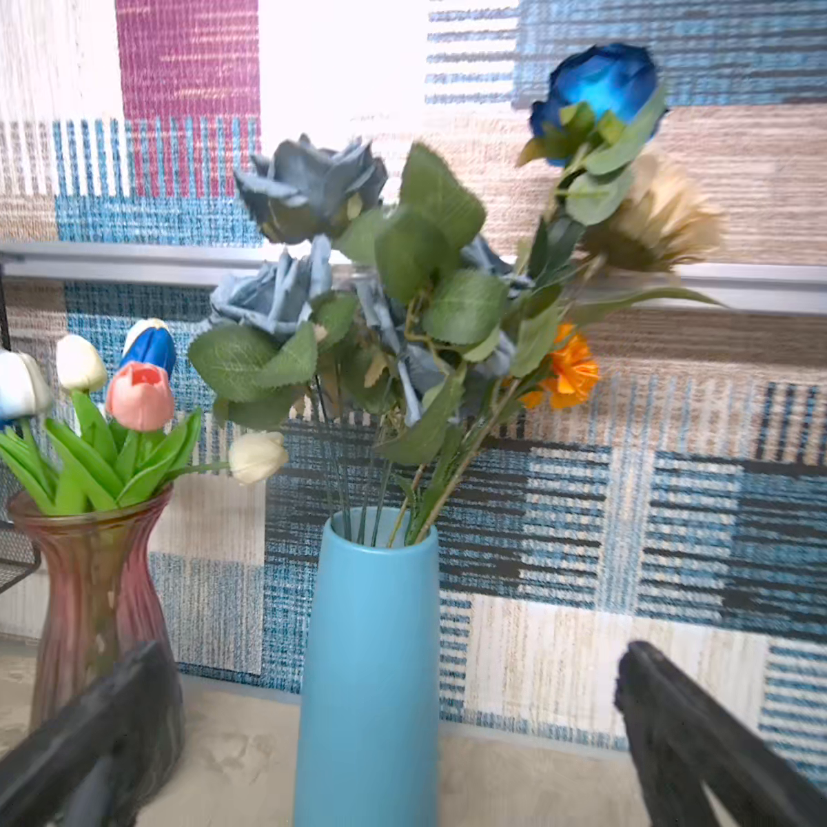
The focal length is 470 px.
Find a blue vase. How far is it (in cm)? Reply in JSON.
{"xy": [369, 674], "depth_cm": 26.7}
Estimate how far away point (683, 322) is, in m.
0.381
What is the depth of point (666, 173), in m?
0.253
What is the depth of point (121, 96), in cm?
42.0
